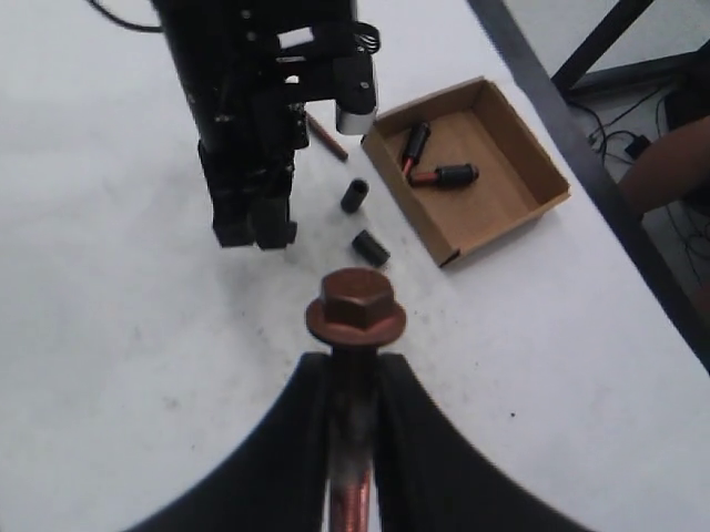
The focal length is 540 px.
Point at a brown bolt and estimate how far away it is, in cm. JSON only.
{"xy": [356, 315], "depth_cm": 10.3}
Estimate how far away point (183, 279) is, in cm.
44.1
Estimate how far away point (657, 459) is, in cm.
49.1
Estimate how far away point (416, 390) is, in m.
0.098
